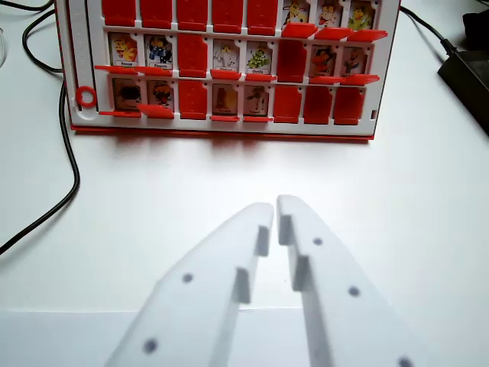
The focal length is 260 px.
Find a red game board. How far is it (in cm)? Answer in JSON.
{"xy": [221, 128], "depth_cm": 27.0}
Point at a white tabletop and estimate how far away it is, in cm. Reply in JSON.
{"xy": [153, 198], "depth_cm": 24.1}
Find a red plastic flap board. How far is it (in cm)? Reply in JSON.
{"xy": [226, 69], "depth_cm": 25.8}
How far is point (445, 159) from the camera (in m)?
0.286
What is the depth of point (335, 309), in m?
0.055
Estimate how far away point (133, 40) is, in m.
0.242
